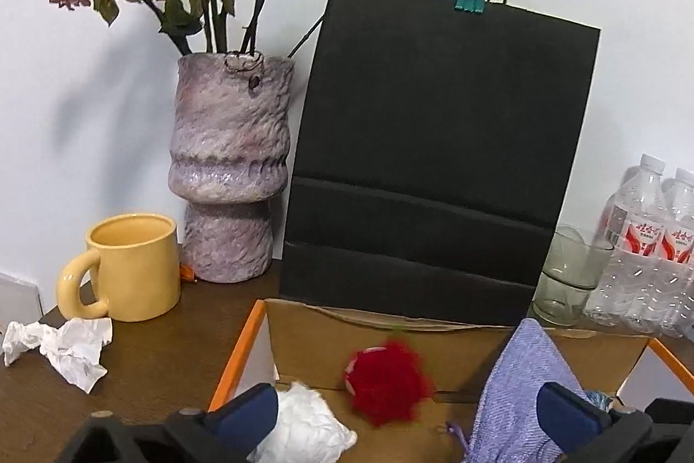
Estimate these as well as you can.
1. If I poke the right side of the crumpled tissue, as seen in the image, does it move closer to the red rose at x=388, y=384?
No
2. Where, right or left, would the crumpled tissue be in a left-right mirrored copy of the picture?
Right
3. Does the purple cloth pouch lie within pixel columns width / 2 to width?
Yes
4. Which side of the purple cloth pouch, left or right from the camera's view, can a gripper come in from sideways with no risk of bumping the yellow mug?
Right
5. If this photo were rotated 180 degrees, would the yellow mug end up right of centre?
Yes
